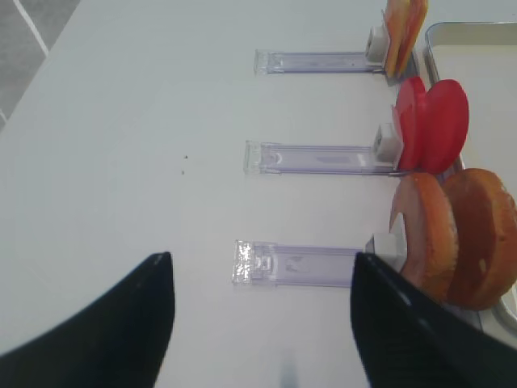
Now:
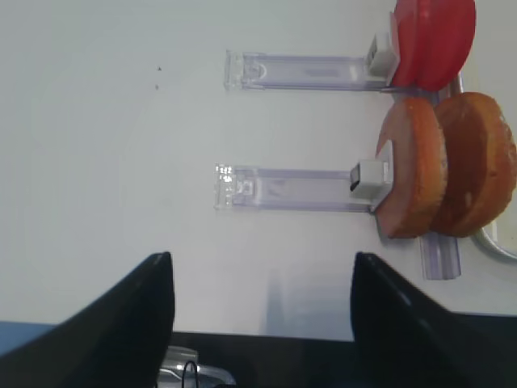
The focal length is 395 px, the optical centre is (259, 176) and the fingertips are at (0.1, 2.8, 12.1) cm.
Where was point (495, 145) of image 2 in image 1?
[500, 211]
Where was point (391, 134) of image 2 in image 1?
[401, 208]
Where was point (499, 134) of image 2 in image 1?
[503, 202]
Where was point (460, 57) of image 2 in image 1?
[458, 142]
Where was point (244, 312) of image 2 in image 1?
out of view
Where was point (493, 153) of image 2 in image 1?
[500, 218]
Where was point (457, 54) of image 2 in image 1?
[455, 139]
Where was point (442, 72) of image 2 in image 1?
[443, 155]
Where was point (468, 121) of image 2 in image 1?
[472, 193]
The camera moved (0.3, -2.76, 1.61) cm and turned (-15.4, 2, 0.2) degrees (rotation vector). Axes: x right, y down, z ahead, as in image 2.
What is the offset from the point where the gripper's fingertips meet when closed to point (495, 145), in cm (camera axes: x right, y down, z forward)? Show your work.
Same point in image 1: (500, 211)
Lens distortion: small
Corrected for the turn = (500, 211) rotated by (15.4, -2, -0.2) degrees = (484, 104)
Parallax in y = 104 - 145 = -41 px
Pixels from centre = 104 - 176 = -72 px
Depth = (focal length * move down - pixels from centre * move ahead) / parallax = (395 * (-2.76) - (-72) * 1.61) / (-41) = (-1090.2 - (-115.92)) / (-41) = -974.28 / (-41) = 23.8 cm
Right of the camera = (x - centre x) * depth / focal length = (495 - 259) * 23.8 / 395 = 14.2 cm
Down from the camera = (y - centre y) * depth / focal length = (145 - 176) * 23.8 / 395 = -1.9 cm
From the fingertips = (right, down, depth) - fingertips = (14.2, -1.9, 23.8) - (0.1, 2.8, 12.1) = (14.1, -4.7, 11.7) cm
Would the fingertips close on that exact spot? no
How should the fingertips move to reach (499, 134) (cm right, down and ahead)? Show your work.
Same point in image 1: (503, 202)
Lens distortion: small
Corrected for the turn = (503, 202) rotated by (15.4, -2, -0.2) degrees = (489, 94)
Parallax in y = 94 - 134 = -40 px
Pixels from centre = 94 - 176 = -82 px
Depth = (focal length * move down - pixels from centre * move ahead) / parallax = (395 * (-2.76) - (-82) * 1.61) / (-40) = (-1090.2 - (-132.02)) / (-40) = -958.18 / (-40) = 24.0 cm
Right of the camera = (x - centre x) * depth / focal length = (499 - 259) * 24.0 / 395 = 14.6 cm
Down from the camera = (y - centre y) * depth / focal length = (134 - 176) * 24.0 / 395 = -2.6 cm
From the fingertips = (right, down, depth) - fingertips = (14.6, -2.6, 24.0) - (0.1, 2.8, 12.1) = (14.5, -5.4, 11.9) cm
Would the fingertips close on that exact spot? no
